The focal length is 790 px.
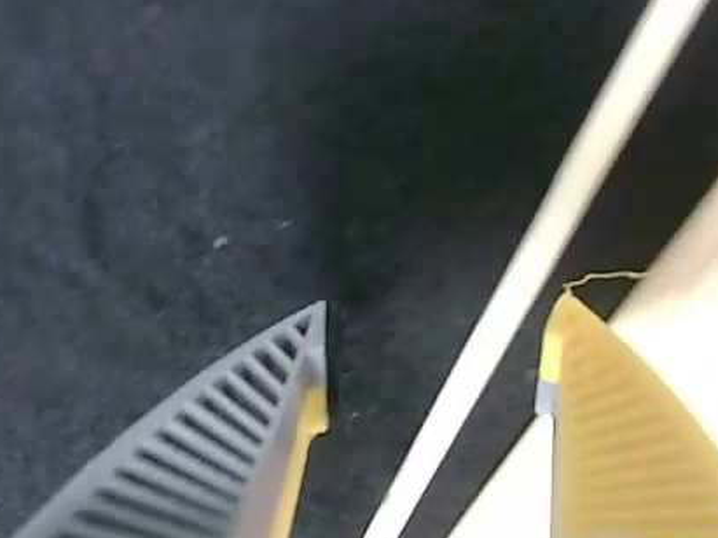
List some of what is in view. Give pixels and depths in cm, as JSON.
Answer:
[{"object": "loose chopstick", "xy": [603, 147], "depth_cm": 11.6}]

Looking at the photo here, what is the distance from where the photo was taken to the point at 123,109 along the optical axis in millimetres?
111

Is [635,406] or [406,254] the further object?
[406,254]

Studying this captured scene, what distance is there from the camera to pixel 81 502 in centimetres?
8.9

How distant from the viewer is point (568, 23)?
0.347 ft

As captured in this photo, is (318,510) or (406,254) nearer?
(406,254)

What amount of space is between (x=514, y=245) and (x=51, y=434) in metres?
0.09

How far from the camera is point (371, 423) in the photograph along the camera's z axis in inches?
5.64

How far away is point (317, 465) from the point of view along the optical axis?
0.15 m

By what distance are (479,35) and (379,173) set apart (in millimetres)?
25

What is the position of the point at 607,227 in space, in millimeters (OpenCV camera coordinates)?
(38, -6, 123)

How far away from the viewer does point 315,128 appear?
11.3 centimetres

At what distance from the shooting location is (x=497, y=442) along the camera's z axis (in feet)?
0.48

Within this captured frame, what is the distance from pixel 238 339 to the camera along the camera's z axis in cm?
13.3

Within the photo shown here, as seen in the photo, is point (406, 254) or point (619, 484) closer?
point (619, 484)

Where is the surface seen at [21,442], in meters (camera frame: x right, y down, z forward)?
(-0.059, 0.030, 0.143)

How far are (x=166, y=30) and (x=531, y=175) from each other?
5.6 centimetres
